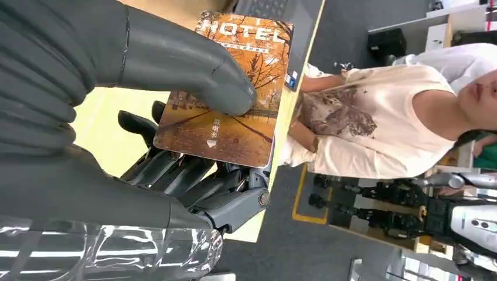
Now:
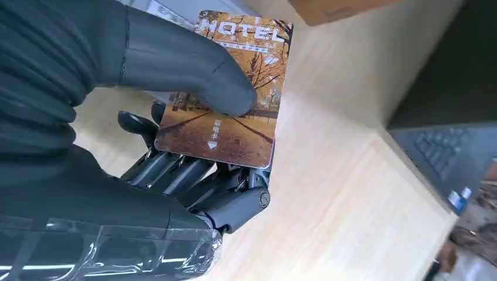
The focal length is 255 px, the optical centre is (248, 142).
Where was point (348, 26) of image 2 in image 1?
out of view
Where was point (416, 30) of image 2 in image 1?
out of view
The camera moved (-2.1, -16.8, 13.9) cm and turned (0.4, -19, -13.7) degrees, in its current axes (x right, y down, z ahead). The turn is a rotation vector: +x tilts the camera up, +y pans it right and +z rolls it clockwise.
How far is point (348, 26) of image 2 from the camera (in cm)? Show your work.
In image 1: out of view, so can't triangulate
Depth by eye ≈ 24.7 cm
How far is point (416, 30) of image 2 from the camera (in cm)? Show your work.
In image 1: out of view, so can't triangulate
Depth by eye ≈ 28.6 cm
